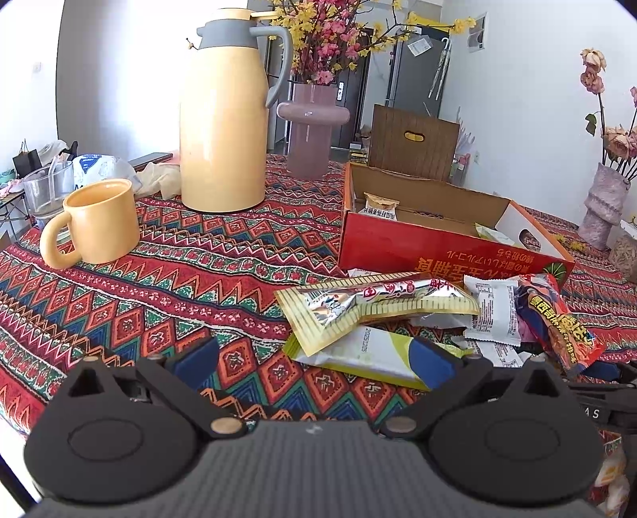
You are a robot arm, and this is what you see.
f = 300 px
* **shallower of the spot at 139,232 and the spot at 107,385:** spot at 107,385
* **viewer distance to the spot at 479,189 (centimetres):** 169.3
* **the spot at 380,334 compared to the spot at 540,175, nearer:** spot at 380,334
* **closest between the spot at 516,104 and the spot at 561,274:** spot at 561,274
